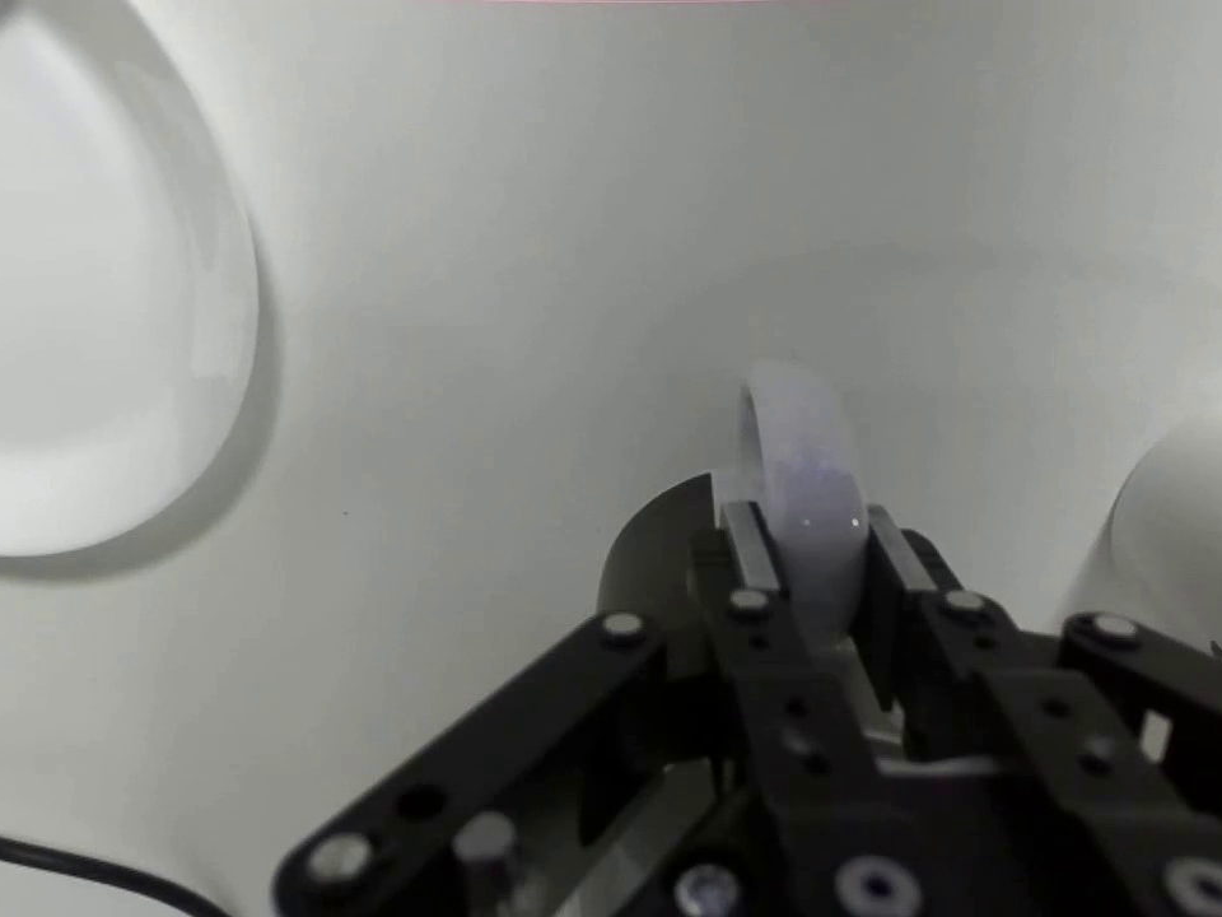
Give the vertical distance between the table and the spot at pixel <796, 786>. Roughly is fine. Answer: It's 17 centimetres up.
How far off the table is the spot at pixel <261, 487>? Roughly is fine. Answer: It's 0 centimetres up.
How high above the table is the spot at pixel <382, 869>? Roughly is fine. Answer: Its height is 18 centimetres.
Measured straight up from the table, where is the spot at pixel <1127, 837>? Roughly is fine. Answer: It's 18 centimetres up.
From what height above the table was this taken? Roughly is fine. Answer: The camera is at 24 centimetres.
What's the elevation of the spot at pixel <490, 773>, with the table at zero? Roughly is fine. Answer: It's 17 centimetres up.
